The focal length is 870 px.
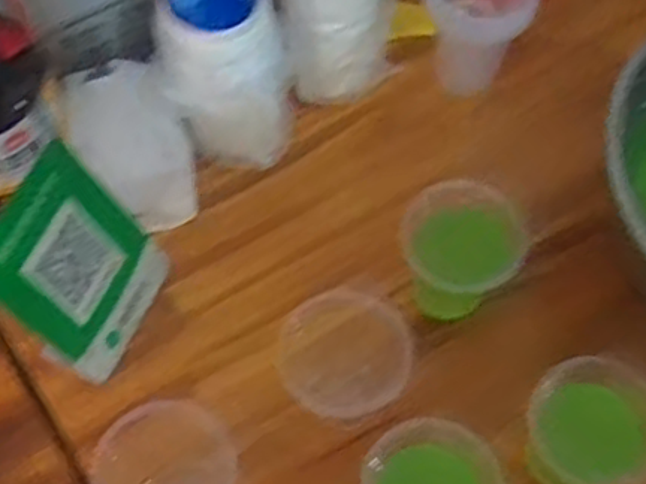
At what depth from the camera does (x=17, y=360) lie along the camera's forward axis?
650 millimetres

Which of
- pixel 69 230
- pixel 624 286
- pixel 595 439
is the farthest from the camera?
pixel 624 286

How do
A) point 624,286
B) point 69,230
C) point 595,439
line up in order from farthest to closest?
point 624,286
point 69,230
point 595,439

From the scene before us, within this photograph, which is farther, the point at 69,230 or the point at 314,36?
the point at 314,36

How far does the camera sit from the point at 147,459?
58.2 cm

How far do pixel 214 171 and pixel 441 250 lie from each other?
0.766 feet

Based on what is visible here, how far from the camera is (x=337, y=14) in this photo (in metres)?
0.672

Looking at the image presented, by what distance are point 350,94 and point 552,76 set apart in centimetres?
20.0

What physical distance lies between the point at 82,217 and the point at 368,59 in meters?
0.275

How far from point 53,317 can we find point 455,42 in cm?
38.1

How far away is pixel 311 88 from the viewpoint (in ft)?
2.419

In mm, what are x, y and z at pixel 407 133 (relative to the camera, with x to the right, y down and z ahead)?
(80, -102, 825)

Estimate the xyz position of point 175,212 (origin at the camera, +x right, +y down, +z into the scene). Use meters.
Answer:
(-0.116, -0.023, 0.686)

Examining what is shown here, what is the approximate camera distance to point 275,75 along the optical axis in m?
0.677

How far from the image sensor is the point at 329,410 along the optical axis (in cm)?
55.7

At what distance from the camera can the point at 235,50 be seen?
0.634 metres

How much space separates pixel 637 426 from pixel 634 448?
0.047ft

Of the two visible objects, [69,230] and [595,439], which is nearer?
[595,439]

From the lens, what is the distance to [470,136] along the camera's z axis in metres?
0.828

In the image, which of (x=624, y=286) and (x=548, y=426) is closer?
(x=548, y=426)

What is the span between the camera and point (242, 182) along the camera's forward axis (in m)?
0.743

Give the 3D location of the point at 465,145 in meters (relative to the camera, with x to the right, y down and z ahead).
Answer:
(0.136, -0.091, 0.828)

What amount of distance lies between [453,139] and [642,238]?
286 mm
